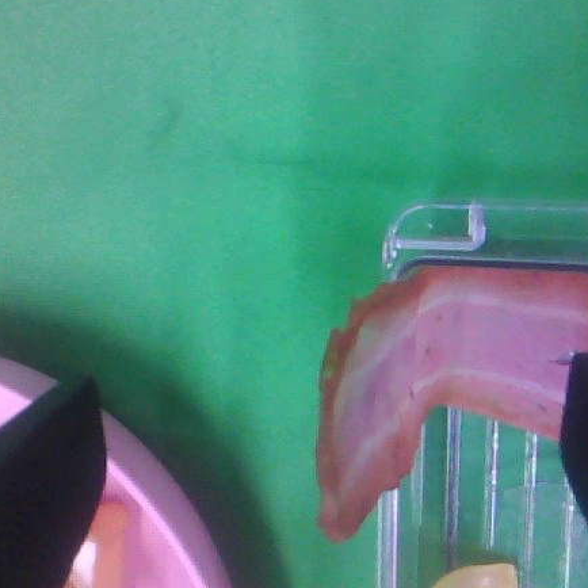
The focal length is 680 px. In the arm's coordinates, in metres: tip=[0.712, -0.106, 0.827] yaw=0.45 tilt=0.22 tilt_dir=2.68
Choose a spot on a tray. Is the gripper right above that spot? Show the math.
Tray: at (487, 496)
Spot straight below the gripper: (320, 414)
Gap right in the image ≈ 0.042 m
Gap up in the image ≈ -0.060 m
Image right, in the arm's axes = (cos(yaw), sin(yaw)) = (cos(0.45), sin(0.45)) = (0.900, 0.435)
Image up, in the arm's axes = (-sin(yaw), cos(yaw)) = (-0.435, 0.900)
Move = gap right · image right + gap up · image up = 0.042 · (0.900, 0.435) + (-0.060) · (-0.435, 0.900) = (0.064, -0.036) m
Target = tip + move = (0.712, -0.106) + (0.064, -0.036) = (0.776, -0.142) m
Length of the move = √(0.064² + (-0.036)²) = 0.073 m
Lined up (within 0.02 m)? 0.073 ≥ 0.02, so no
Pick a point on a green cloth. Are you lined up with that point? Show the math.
Green cloth: at (161, 144)
Spot straight below the gripper: (320, 414)
Gap right in the image ≈ -0.061 m
Gap up in the image ≈ 0.042 m
Image right, in the arm's axes = (cos(yaw), sin(yaw)) = (cos(0.45), sin(0.45)) = (0.900, 0.435)
Image up, in the arm's axes = (-sin(yaw), cos(yaw)) = (-0.435, 0.900)
Move = gap right · image right + gap up · image up = -0.061 · (0.900, 0.435) + 0.042 · (-0.435, 0.900) = (-0.073, 0.011) m
Target = tip + move = (0.712, -0.106) + (-0.073, 0.011) = (0.639, -0.095) m
Length of the move = √((-0.073)² + 0.011²) = 0.074 m
Lined up (within 0.02 m)? 0.074 ≥ 0.02, so no
